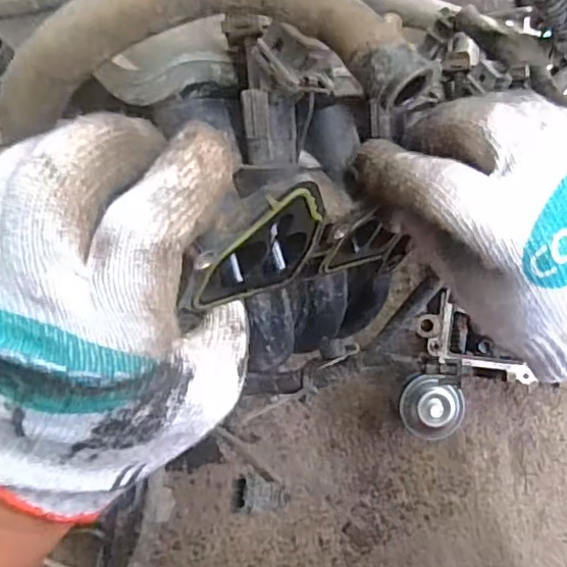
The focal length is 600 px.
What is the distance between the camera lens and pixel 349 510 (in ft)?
2.138

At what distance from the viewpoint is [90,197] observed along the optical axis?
197 millimetres

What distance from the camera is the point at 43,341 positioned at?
203 mm

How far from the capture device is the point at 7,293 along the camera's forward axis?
20.4 cm

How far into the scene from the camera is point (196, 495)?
677 millimetres

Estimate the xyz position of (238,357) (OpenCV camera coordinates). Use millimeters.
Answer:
(-16, 30, 254)

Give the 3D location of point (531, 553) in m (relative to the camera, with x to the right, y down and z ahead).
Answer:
(0.278, 0.302, 0.618)

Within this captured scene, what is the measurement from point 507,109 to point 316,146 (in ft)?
0.304

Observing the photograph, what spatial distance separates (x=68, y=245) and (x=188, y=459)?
0.522 meters

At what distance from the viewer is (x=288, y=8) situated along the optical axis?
0.599 feet

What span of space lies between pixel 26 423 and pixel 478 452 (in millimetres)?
536

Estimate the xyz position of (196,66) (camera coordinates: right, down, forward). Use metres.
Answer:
(-0.027, -0.075, 0.223)

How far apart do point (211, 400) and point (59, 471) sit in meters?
0.056

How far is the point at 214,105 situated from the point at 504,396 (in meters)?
0.526

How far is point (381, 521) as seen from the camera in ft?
2.117

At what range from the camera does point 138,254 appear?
0.633 feet

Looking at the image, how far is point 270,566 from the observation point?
658 millimetres

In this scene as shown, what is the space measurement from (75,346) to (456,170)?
0.476ft
